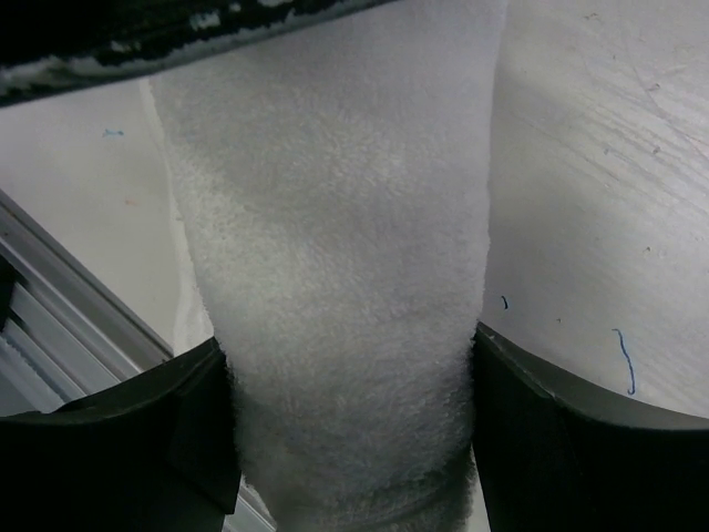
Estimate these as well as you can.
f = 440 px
Q1. Side offset from my fingertips to the plain white terry-cloth towel at pixel x=326, y=146 (mm)? Roughly is fine.
A1. 7 mm left.

